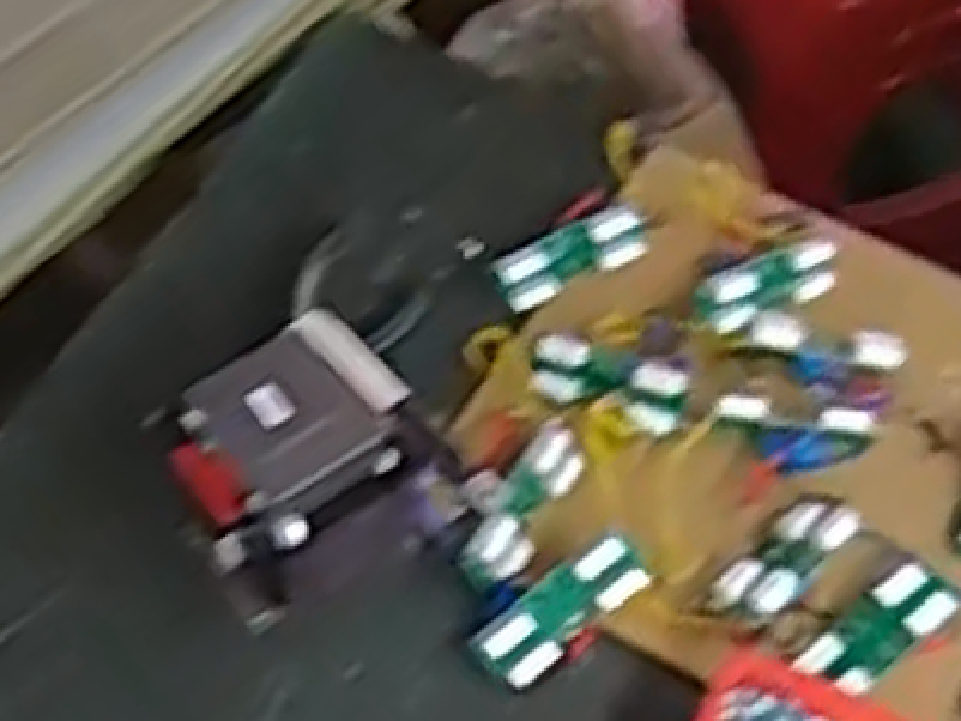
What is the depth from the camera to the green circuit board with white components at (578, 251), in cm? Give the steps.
Edge pixels: (498, 292), (647, 220)
Real size across the line of sight ≈ 9.1 cm
Apparent size = sqrt((647 - 498)^2 + (292 - 220)^2) = 165 px
Focal length ≈ 1700 px
Distance from the camera = focal length * real size / apparent size = 1700 * 9.1 / 165 = 93.8 cm
